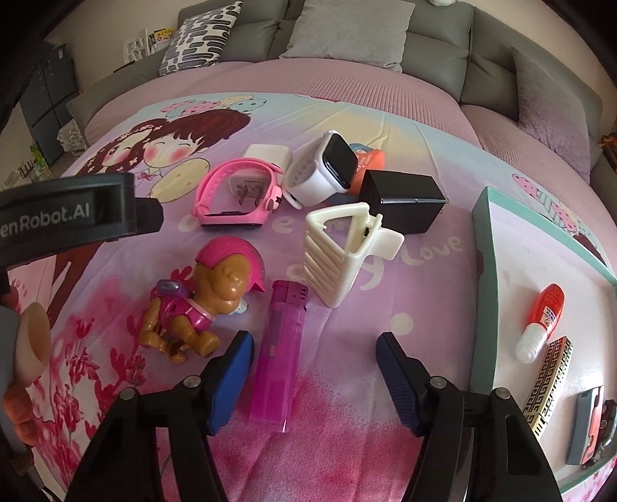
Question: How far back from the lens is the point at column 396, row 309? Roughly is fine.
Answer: 0.13 m or so.

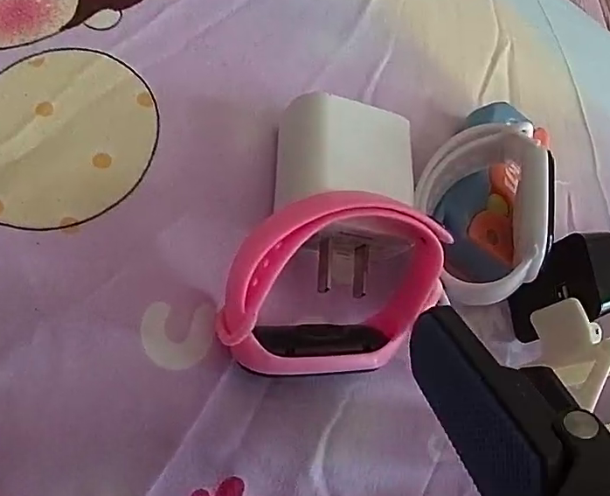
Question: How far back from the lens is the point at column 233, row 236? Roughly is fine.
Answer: 0.16 m or so.

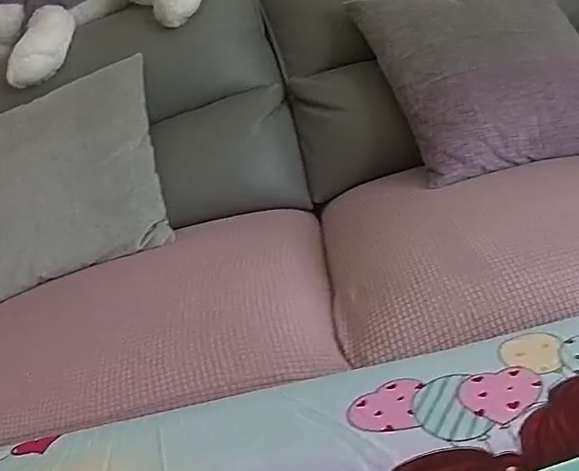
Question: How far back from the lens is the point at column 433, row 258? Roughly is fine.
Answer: 0.60 m or so.

